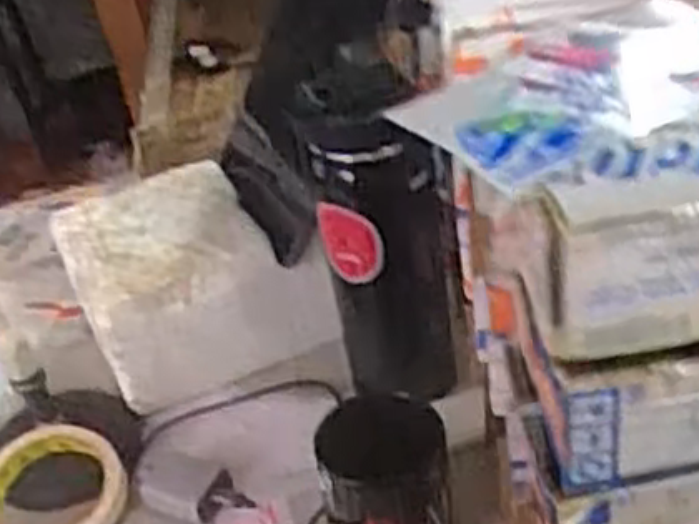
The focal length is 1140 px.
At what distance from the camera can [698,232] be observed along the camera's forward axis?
461mm

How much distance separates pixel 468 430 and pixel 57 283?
383 millimetres

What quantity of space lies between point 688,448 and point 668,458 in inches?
0.49

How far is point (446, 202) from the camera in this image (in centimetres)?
75.5

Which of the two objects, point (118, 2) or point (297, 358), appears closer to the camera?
point (297, 358)

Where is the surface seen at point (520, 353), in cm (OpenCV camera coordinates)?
(9.9, 5.3, 65.9)

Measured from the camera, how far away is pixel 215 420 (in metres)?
0.895

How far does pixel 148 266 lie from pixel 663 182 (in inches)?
17.66

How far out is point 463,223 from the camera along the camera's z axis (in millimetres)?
768

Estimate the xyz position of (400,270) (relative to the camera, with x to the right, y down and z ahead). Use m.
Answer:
(0.037, 0.006, 0.823)

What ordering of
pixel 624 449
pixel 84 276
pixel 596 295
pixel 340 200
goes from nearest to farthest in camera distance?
pixel 596 295
pixel 624 449
pixel 340 200
pixel 84 276

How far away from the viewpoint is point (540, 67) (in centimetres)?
56.9

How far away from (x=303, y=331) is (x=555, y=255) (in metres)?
0.442

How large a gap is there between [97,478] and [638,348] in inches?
18.22

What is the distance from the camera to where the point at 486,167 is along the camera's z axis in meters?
0.495

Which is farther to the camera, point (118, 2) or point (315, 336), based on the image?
point (118, 2)

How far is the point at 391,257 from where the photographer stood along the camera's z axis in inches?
32.00

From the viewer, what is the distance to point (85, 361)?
986mm

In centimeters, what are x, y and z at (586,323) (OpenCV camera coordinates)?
(10.3, 2.6, 48.8)

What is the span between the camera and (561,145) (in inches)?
19.91

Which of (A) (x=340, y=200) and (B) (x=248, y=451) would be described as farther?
(B) (x=248, y=451)

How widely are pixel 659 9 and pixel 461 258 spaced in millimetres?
224

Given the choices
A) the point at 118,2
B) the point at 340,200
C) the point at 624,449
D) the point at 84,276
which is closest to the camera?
the point at 624,449
